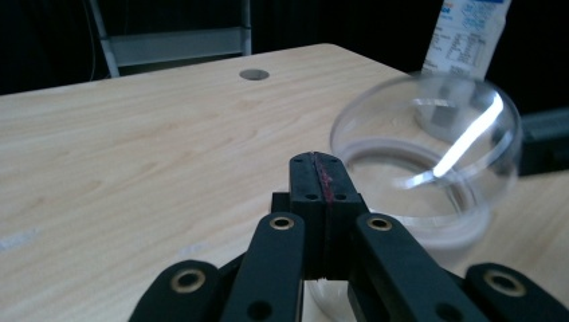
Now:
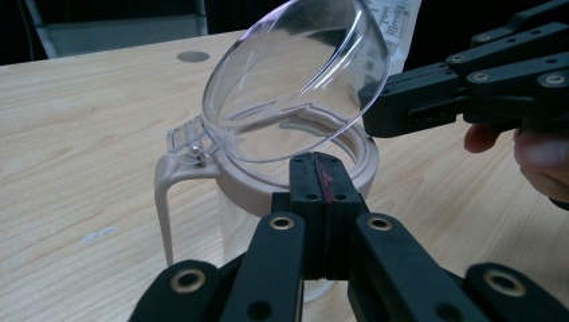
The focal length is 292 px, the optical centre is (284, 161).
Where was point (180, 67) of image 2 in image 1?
[243, 85]
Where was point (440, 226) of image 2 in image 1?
[523, 264]
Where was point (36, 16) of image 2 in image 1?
[101, 29]
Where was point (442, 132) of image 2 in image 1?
hidden
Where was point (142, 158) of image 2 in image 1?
[221, 176]
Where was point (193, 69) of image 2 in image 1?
[256, 87]
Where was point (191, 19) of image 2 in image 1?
[236, 32]
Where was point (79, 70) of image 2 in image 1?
[155, 87]
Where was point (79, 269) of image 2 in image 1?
hidden
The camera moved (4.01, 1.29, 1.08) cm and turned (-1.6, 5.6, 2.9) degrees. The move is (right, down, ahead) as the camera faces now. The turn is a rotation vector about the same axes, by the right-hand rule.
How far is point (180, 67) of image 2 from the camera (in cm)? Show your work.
Same point in image 1: (243, 85)
Lens distortion: small
Without the rotation = (243, 85) rotated by (1.6, -5.6, -2.9) degrees = (209, 78)
Shift in x = 209 - 180 = 29 px
Pixels from centre = 209 - 284 = -75 px
Depth = (focal length * move right - pixels from centre * move ahead) / shift = (292 * 4.01 - (-75) * 1.08) / 29 = (1170.92 - (-81)) / 29 = 1251.92 / 29 = 43.2 cm
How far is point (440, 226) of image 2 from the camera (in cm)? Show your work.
Same point in image 1: (523, 264)
Lens distortion: small
Without the rotation = (523, 264) rotated by (1.6, -5.6, -2.9) degrees = (481, 238)
Shift in x = 481 - 440 = 41 px
Pixels from centre = 481 - 284 = 197 px
Depth = (focal length * move right - pixels from centre * move ahead) / shift = (292 * 4.01 - 197 * 1.08) / 41 = (1170.92 - 212.76) / 41 = 958.16 / 41 = 23.4 cm
